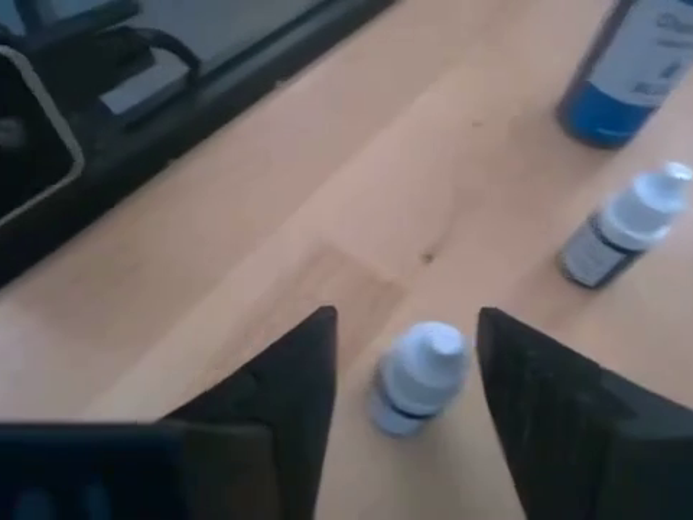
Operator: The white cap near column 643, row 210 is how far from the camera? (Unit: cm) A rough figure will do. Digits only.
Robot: 12
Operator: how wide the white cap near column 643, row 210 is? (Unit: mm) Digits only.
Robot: 14
